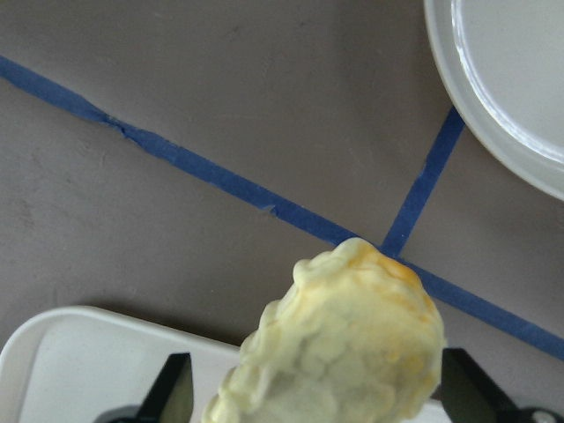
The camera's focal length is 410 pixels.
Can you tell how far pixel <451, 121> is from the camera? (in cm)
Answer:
19.6
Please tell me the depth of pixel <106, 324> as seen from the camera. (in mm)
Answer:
192
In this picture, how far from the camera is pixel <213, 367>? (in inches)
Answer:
7.6
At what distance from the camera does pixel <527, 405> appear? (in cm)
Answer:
20.4
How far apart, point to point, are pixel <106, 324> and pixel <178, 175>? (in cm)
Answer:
7.8
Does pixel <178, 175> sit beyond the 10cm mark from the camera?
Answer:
Yes
